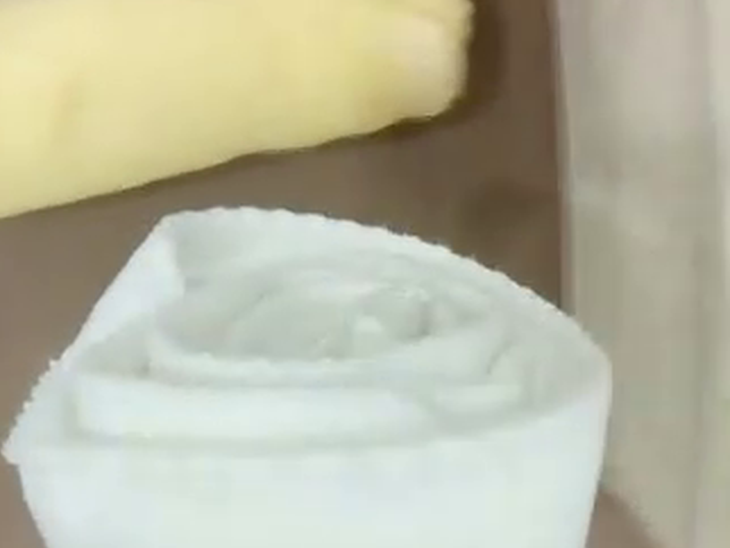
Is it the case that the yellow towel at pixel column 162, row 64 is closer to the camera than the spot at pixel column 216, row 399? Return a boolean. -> False
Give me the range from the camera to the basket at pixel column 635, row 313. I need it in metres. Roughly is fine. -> 0.30 metres
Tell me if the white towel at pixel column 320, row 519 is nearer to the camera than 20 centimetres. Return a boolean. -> True
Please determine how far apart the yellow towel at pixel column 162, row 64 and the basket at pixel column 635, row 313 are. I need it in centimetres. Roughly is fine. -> 19 centimetres
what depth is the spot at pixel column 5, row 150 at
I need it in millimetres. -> 256 millimetres
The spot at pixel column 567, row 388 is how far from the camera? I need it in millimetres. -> 90 millimetres
